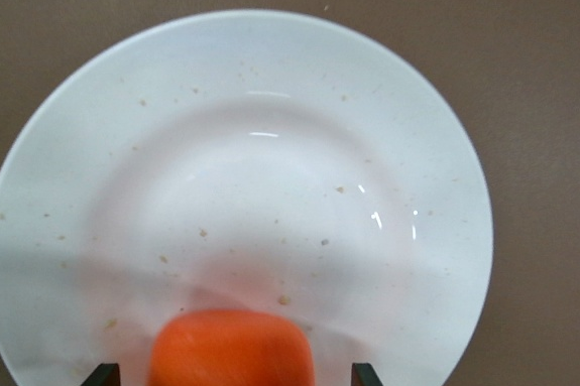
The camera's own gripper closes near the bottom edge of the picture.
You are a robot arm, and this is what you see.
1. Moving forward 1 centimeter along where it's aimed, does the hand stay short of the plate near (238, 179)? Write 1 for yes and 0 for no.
1
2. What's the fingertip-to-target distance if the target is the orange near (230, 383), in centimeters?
1.7
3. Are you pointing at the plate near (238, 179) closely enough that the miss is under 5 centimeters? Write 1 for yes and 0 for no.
0
